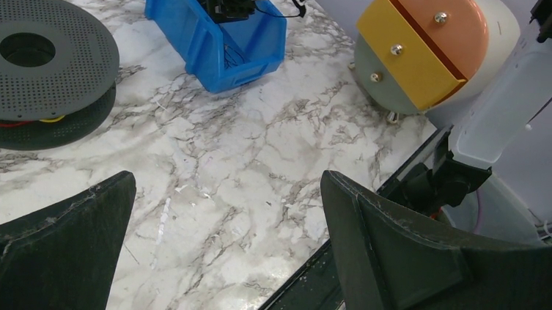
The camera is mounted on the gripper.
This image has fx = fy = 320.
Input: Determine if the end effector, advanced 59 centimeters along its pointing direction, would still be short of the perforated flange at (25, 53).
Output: no
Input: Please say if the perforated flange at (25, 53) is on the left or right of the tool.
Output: Hmm, left.
